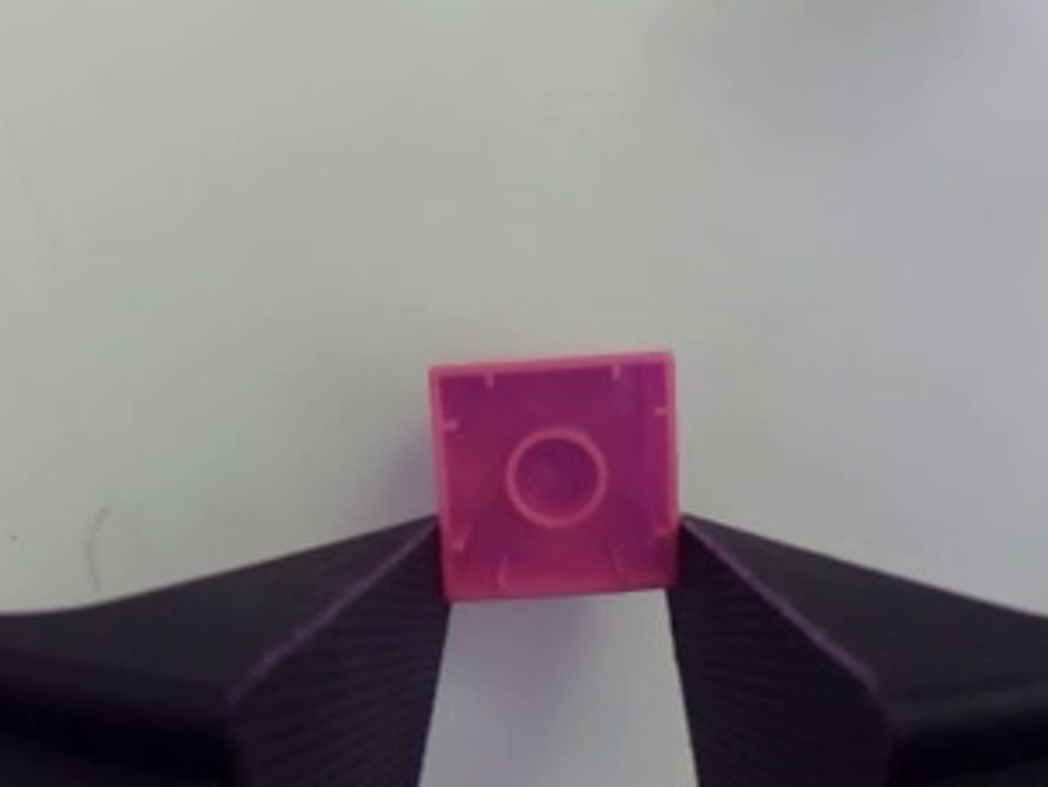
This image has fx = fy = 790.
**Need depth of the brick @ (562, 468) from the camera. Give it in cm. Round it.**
Roughly 11 cm.

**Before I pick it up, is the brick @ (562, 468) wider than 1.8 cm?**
Yep.

